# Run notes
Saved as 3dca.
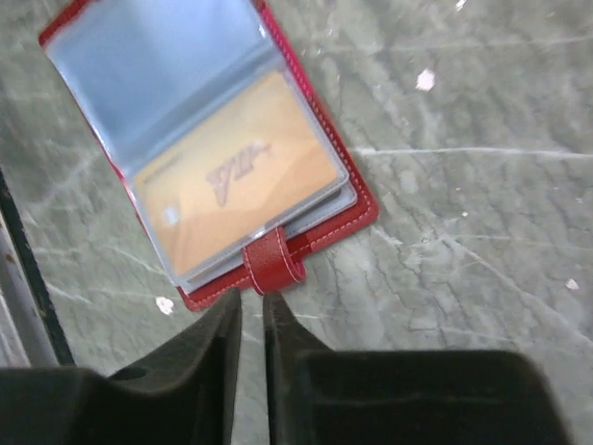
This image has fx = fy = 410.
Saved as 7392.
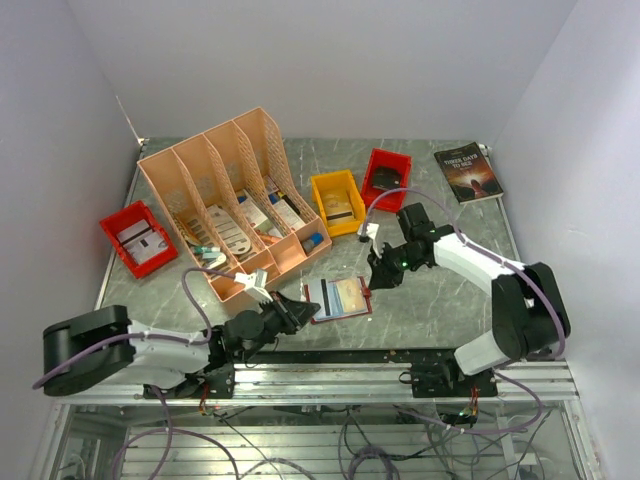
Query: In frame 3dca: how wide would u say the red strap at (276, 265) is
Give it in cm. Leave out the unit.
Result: 2.0
